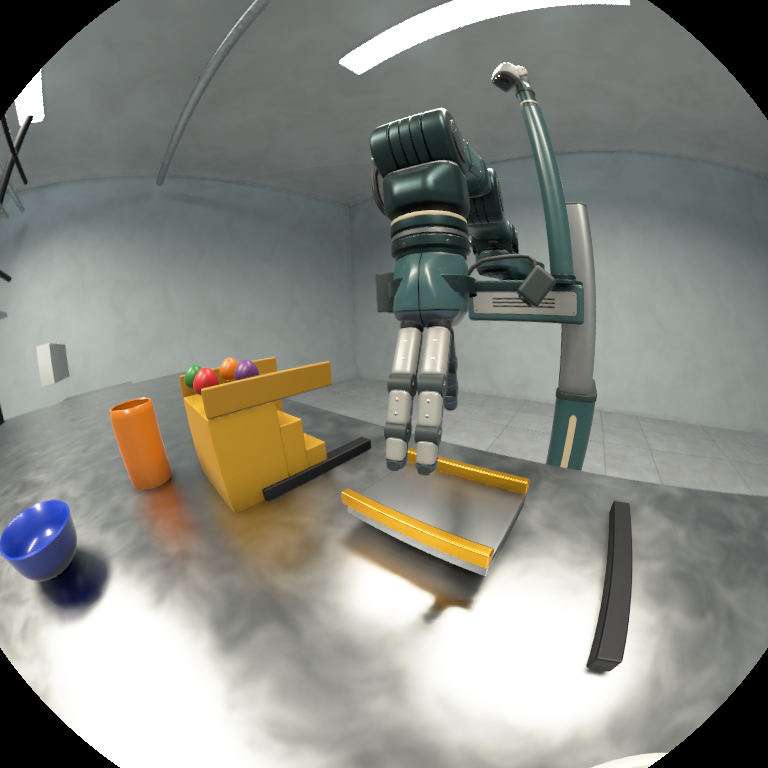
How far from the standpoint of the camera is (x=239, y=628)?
123mm

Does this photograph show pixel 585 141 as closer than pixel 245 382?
No

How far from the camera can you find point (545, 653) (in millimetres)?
94

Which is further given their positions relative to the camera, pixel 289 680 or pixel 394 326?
pixel 394 326

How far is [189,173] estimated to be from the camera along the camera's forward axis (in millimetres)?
2266

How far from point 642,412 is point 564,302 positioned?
335.9 cm

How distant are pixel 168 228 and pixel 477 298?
12.455 feet

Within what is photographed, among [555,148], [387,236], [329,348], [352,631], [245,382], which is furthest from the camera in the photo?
[329,348]

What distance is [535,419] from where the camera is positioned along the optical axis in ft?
8.853

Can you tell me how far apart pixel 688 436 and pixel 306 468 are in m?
3.581

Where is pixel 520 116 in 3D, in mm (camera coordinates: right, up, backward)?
(1413, 2769, -1705)

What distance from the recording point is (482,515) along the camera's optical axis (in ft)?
0.686

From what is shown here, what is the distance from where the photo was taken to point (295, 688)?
0.086m

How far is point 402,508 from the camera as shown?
0.753 ft

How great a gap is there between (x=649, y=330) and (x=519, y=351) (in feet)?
5.708

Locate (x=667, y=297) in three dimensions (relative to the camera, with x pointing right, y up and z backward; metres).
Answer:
(3.187, 0.972, -1.889)

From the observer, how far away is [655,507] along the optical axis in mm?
183

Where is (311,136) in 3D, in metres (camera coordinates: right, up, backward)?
(-0.815, 2.781, -2.216)

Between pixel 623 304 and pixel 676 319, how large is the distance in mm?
730

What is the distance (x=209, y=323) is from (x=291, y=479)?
3.609 meters

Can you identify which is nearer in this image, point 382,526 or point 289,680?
point 289,680

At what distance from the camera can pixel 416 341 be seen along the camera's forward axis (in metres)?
0.176

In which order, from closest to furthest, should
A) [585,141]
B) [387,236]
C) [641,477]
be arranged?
[641,477] < [585,141] < [387,236]
